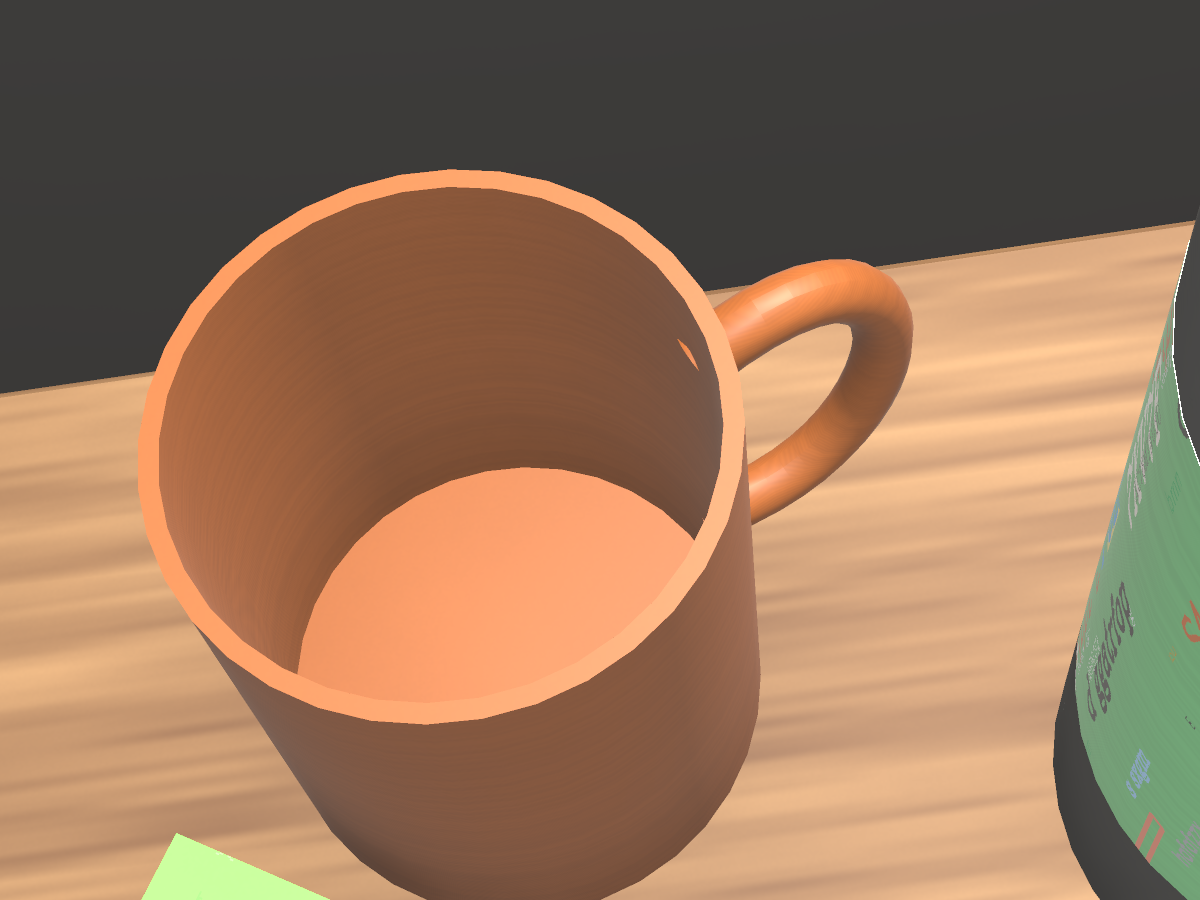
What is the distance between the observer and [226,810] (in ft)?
1.393

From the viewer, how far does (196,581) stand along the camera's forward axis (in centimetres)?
34.3

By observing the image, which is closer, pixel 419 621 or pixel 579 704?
pixel 579 704

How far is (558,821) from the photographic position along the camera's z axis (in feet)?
1.203

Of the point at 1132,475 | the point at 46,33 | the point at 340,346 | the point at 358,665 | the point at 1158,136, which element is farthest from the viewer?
the point at 1158,136

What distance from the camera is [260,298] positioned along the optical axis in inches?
14.11

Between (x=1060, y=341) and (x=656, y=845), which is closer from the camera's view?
(x=656, y=845)

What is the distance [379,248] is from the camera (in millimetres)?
366

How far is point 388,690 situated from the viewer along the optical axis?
0.427m

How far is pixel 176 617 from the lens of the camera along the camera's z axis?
441 mm

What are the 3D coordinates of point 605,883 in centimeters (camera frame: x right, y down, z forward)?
(0.1, 7.3, 40.5)

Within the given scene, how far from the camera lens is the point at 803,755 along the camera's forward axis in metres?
0.420

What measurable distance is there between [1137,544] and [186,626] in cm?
19.7

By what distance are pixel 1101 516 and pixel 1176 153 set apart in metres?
0.448

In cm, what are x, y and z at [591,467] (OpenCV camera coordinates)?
(-0.2, 0.3, 43.8)

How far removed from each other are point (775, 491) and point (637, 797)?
2.55 inches

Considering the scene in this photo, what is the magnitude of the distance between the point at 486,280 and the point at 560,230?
0.025 m

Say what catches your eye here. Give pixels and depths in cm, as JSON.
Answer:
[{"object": "mug", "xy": [492, 518], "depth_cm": 44.0}]
